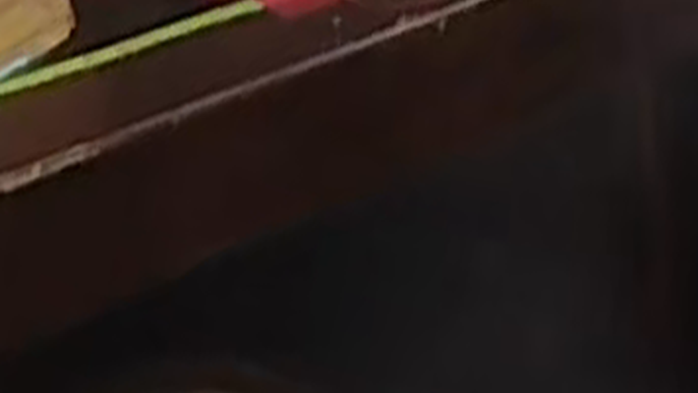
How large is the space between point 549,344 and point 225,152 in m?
0.40

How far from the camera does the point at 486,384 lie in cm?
75.6

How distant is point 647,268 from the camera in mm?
742

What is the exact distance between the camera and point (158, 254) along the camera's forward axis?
0.40m

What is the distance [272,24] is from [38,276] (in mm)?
95

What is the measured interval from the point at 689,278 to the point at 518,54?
14.70 inches

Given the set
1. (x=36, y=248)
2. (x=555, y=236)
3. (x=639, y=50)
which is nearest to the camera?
(x=36, y=248)

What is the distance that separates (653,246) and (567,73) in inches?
12.70

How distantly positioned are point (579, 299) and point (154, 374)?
0.758 ft

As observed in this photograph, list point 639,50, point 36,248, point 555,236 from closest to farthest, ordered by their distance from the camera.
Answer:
point 36,248 → point 639,50 → point 555,236

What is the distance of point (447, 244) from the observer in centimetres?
67.7

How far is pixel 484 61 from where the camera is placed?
414 mm

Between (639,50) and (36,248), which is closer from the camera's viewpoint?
(36,248)

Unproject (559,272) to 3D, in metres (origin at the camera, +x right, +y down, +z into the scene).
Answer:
(0.107, 0.039, 0.718)

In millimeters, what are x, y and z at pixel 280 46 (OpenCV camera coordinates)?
(-20, -44, 415)

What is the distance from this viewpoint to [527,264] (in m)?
0.71

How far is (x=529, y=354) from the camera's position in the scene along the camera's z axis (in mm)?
750

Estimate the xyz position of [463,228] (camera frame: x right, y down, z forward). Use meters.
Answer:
(0.054, 0.015, 0.673)

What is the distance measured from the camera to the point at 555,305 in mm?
736

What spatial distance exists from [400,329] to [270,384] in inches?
2.78

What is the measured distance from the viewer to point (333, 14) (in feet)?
1.34

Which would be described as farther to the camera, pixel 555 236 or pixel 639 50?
pixel 555 236
